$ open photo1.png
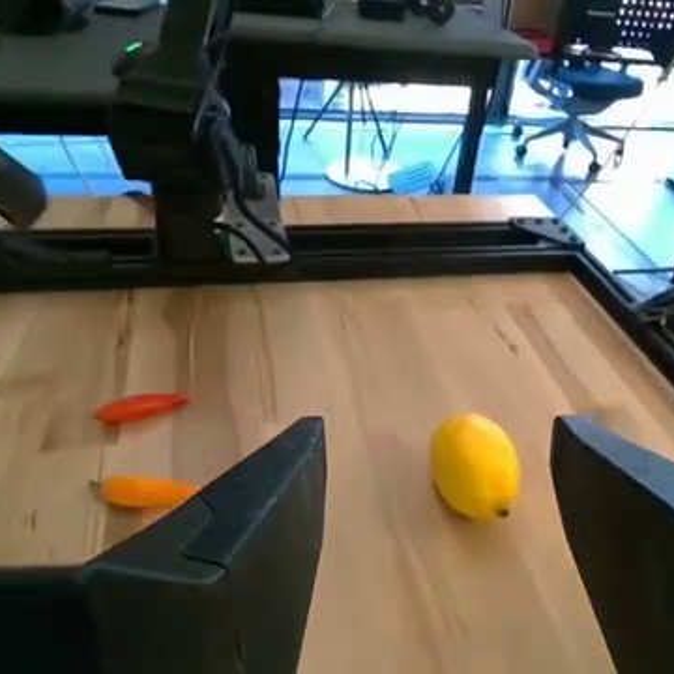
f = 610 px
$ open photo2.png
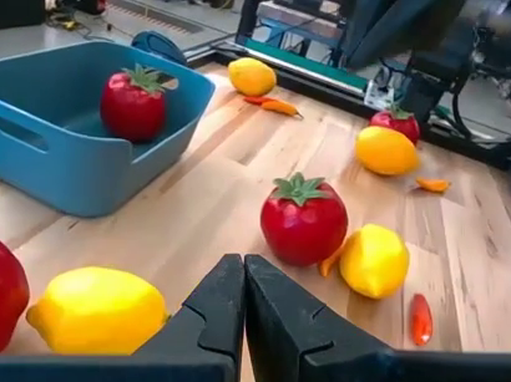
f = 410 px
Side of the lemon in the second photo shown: left.
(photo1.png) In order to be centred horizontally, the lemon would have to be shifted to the left.
